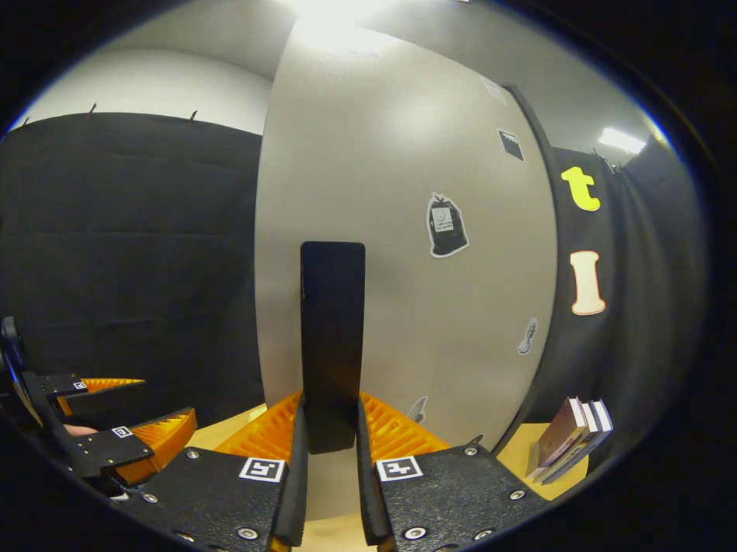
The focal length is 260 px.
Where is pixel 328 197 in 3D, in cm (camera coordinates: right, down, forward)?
(-2.4, -5.6, 14.6)

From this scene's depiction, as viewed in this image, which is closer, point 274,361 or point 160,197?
point 274,361

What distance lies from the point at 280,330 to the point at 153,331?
0.60m

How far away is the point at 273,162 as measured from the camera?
13.4cm

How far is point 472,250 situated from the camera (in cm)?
18.5

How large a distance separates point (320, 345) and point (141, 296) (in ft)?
2.00

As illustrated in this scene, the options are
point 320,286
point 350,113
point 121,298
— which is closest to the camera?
point 320,286

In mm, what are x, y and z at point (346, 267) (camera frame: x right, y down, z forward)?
(-11, -5, 120)

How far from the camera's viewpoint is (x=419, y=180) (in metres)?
0.17

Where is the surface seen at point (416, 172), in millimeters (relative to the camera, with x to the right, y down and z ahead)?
(38, -85, 166)

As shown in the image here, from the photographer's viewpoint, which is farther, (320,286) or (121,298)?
(121,298)

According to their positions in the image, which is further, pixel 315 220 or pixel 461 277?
pixel 461 277

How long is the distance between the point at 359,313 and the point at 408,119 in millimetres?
175

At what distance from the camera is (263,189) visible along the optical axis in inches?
5.20

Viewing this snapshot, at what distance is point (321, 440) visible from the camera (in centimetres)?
12.0

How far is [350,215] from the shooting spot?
0.15 meters

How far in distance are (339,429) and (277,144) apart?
0.21 m

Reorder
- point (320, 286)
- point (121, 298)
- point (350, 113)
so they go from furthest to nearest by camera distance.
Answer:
point (121, 298), point (350, 113), point (320, 286)

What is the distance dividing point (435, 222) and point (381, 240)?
4.7 cm

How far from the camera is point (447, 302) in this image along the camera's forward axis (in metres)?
0.18

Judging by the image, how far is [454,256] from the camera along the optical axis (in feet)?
0.59

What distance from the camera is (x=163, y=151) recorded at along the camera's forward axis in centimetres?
39.7

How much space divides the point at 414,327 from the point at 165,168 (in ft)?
2.29
